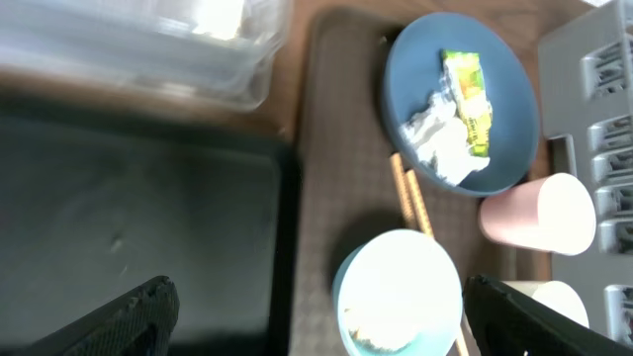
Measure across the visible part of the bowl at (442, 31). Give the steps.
True size: about 20.0 cm
Edge pixels: (398, 37), (523, 175)
Size in the image = sqrt((523 - 398)^2 + (175 - 37)^2) = 186 px
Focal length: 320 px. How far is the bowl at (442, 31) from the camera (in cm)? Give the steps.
Distance = focal length * true size / size in the image = 320 * 20.0 / 186 = 34.4 cm
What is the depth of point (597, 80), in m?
0.39
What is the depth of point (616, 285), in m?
0.34
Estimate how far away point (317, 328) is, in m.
0.29
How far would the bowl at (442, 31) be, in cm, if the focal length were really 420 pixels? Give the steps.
Distance = focal length * true size / size in the image = 420 * 20.0 / 186 = 45.2 cm
